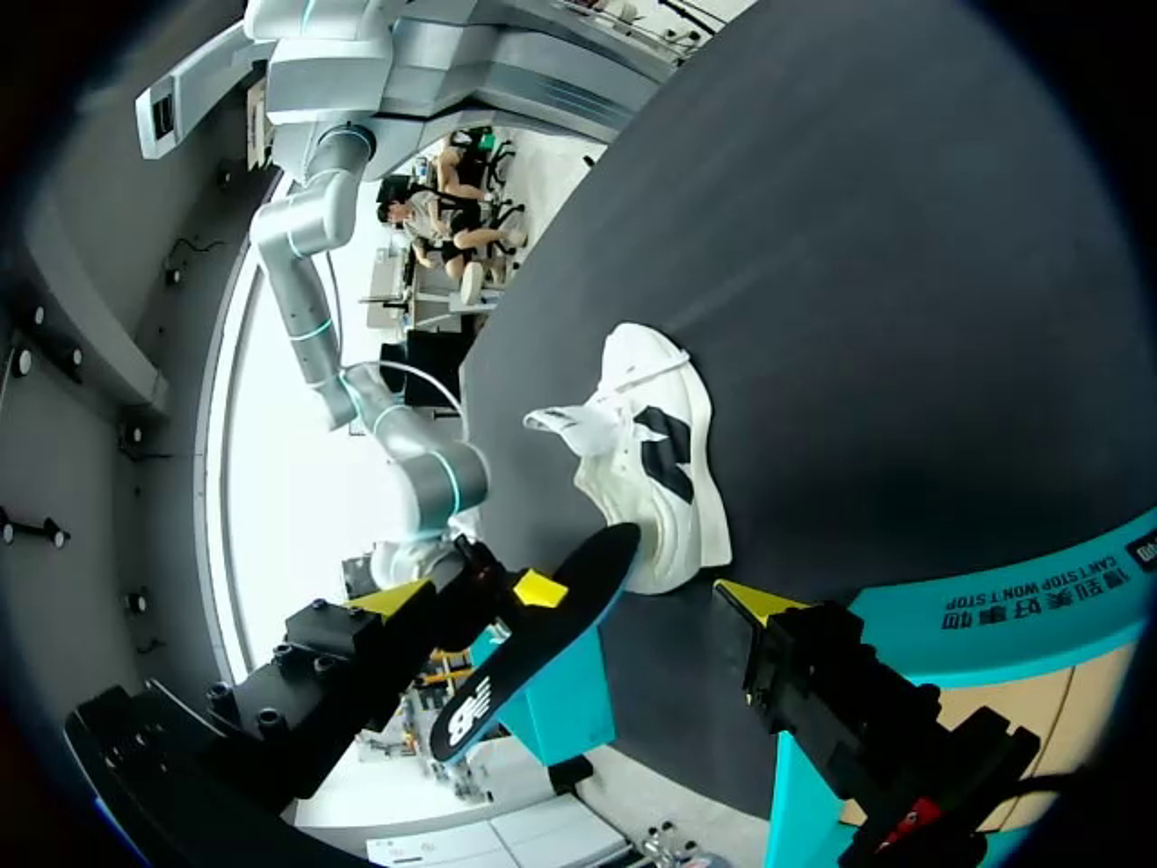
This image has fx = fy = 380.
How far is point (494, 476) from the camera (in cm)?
95.3
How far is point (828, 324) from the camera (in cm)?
25.0
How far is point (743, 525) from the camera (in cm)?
33.6
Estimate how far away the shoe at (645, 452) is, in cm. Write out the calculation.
True span: about 21.8 cm
Endpoints: (600, 380), (715, 564)
Apparent span = sqrt((715 - 600)^2 + (564 - 380)^2) = 217 px
Depth = focal length * true span / apparent span = 380 * 21.8 / 217 = 38.2 cm
